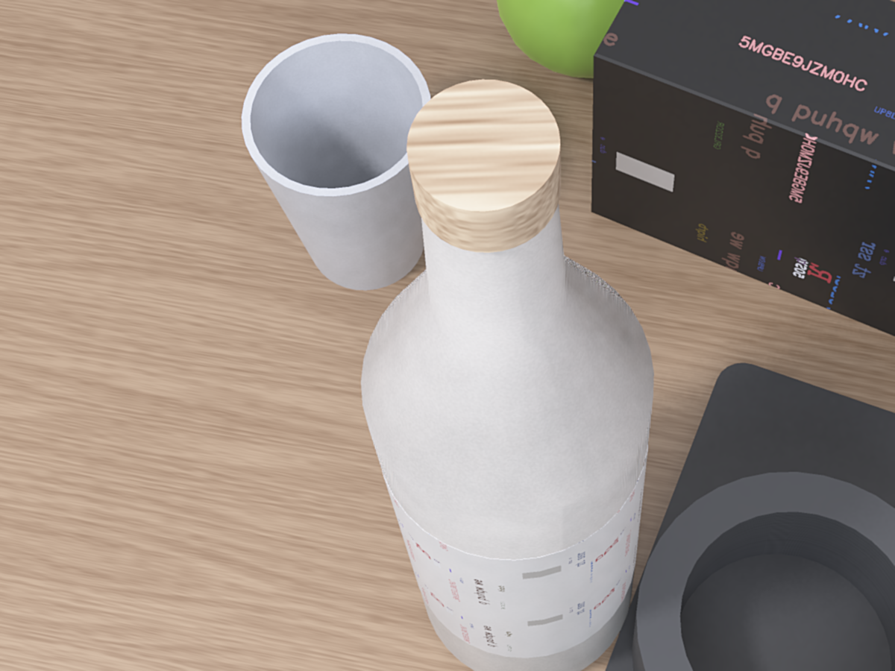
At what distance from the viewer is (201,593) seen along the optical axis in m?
0.60

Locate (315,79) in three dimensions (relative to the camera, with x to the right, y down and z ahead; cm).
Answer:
(-4.9, -9.5, 59.8)

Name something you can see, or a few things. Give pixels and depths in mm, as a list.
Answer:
- bottle (509,398): 377 mm

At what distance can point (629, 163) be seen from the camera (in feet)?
1.98

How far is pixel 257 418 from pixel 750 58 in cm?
22.9

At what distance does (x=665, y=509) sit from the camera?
1.960 ft

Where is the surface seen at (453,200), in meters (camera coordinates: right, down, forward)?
(0.001, -0.026, 0.312)

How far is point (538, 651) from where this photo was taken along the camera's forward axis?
0.53 m

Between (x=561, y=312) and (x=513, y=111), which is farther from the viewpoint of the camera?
(x=561, y=312)

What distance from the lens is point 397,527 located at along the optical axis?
602 mm

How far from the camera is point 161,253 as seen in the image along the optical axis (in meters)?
0.66

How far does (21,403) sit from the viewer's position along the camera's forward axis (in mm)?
635

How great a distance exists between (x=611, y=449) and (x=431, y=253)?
8.8 cm

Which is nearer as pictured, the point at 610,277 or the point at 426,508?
the point at 426,508

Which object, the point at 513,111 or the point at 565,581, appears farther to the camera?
the point at 565,581

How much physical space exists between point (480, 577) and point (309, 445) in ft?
0.57

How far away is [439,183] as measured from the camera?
12.34 inches

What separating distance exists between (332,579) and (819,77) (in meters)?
0.25
